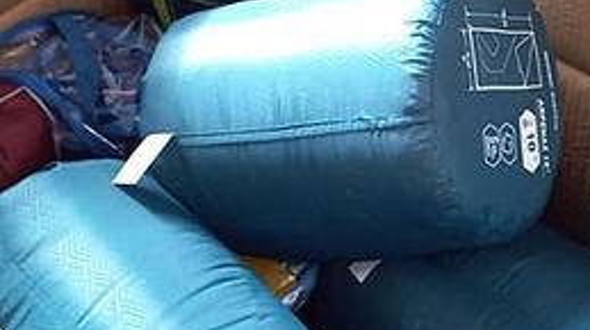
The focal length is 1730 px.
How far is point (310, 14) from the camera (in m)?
1.67
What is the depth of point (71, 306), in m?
1.57
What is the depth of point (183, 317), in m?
1.56
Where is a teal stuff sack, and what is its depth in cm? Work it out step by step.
Position in the image: (361, 117)
Opposite edges: (146, 130), (556, 99)
Apparent size = sqrt((556 - 146)^2 + (130 - 99)^2) = 411 px
Actual size ≈ 38.9 cm
Depth = focal length * actual size / apparent size = 1730 * 38.9 / 411 = 163.7 cm
